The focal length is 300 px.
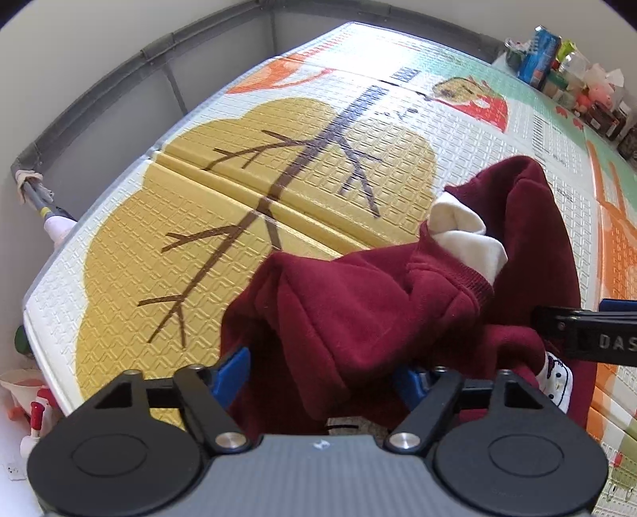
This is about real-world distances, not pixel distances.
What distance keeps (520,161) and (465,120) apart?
22.9 cm

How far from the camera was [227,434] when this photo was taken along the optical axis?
0.201 ft

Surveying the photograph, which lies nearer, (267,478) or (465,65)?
(267,478)

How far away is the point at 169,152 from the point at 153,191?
0.07m

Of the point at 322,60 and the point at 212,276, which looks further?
the point at 322,60

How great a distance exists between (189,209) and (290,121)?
17.1 centimetres

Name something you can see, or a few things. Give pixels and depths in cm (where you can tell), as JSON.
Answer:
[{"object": "grey rail", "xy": [99, 91], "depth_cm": 73.4}, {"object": "maroon sweater", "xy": [358, 318]}, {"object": "play mat", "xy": [247, 206], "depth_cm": 28.2}]

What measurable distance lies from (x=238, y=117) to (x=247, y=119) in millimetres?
15

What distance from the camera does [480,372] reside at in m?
0.14

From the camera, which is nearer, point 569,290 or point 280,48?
point 569,290

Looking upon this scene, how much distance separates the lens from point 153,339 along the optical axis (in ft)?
0.74

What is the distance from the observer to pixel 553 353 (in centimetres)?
15.4

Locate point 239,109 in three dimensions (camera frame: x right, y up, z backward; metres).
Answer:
(-0.113, 0.243, -0.360)

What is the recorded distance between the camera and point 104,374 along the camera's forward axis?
0.21 metres

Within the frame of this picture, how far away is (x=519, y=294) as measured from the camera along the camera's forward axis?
0.552 feet

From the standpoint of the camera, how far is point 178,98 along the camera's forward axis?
1.11 meters

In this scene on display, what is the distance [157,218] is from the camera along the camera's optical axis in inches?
11.20

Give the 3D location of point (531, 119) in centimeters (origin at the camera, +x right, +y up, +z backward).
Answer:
(37.8, 28.8, -37.3)
